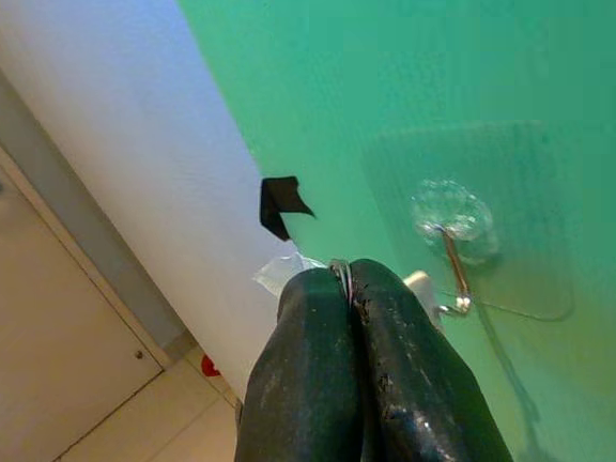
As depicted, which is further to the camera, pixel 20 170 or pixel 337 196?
pixel 20 170

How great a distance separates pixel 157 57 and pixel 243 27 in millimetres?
85

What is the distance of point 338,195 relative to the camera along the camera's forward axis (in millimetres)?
156

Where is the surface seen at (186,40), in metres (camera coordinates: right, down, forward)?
(-0.049, -0.077, 0.175)

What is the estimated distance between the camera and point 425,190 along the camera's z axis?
4.76 inches

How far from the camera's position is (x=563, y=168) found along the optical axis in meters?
0.088

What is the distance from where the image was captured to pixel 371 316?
7.3 centimetres

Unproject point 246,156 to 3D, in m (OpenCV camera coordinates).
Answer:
(-0.028, -0.033, 0.195)

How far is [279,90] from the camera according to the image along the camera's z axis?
146 mm

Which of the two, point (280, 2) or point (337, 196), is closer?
point (280, 2)

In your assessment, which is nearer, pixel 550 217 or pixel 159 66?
pixel 550 217

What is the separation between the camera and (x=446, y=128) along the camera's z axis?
0.104 metres

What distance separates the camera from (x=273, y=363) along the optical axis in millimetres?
64

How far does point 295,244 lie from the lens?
0.210 m

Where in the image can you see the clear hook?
(457, 267)

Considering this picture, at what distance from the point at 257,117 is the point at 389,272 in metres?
0.100

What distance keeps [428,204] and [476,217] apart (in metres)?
0.015

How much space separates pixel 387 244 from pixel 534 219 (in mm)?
56
